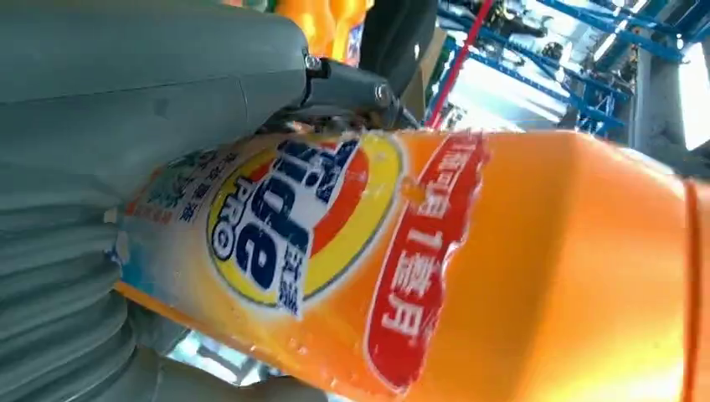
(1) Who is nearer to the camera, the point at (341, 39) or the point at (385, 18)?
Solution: the point at (341, 39)
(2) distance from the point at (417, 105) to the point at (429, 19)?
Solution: approx. 20.1 centimeters
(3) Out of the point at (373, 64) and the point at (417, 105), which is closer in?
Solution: the point at (373, 64)
